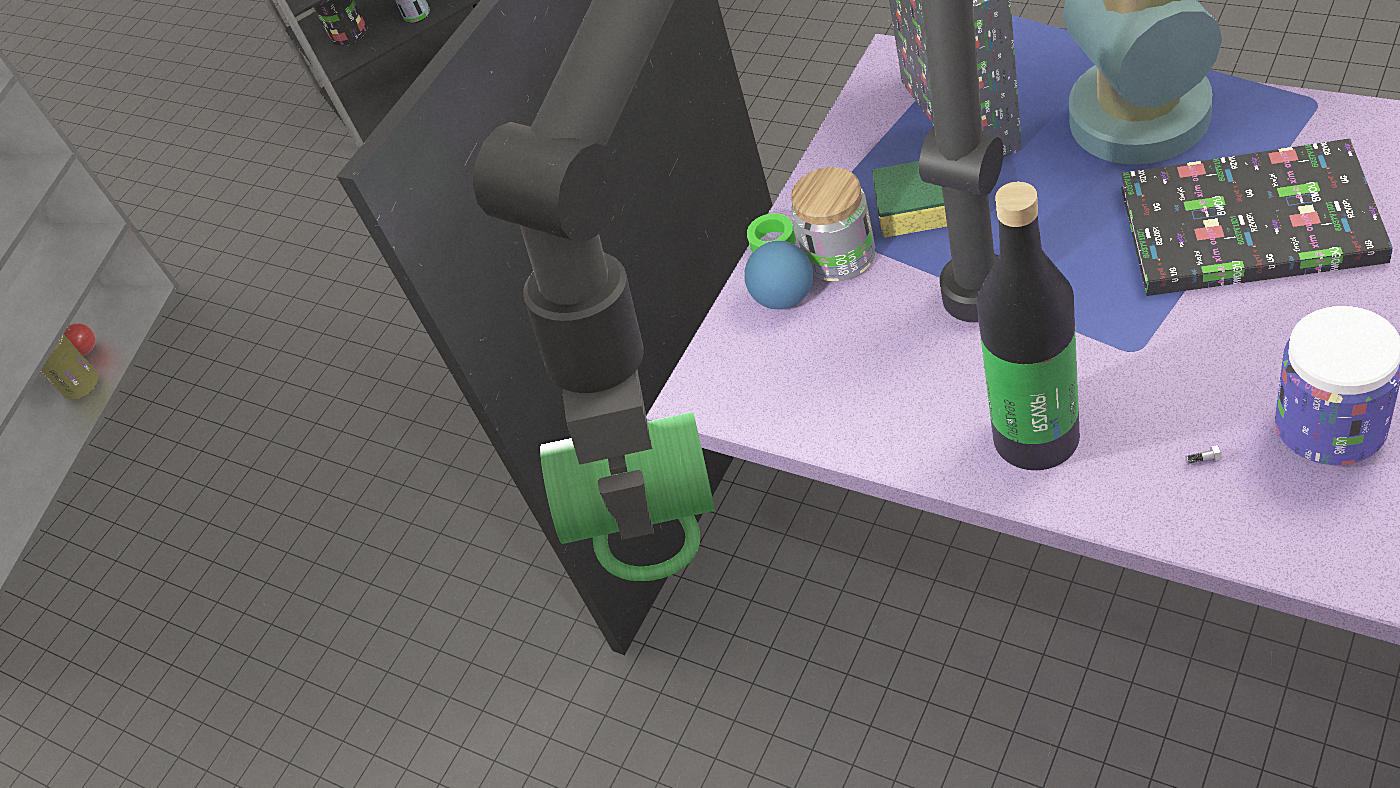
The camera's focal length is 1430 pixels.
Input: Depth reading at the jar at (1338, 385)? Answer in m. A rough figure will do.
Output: 1.1 metres
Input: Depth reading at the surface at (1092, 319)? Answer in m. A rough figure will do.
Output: 1.3 metres
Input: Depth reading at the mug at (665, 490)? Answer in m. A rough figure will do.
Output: 0.9 metres
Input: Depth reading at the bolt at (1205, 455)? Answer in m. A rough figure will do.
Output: 1.2 metres
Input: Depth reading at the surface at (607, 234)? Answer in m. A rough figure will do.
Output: 1.7 metres
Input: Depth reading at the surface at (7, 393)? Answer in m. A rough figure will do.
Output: 2.3 metres
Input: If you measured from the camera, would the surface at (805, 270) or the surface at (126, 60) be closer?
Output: the surface at (805, 270)
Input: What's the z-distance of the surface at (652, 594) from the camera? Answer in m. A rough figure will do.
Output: 2.0 metres
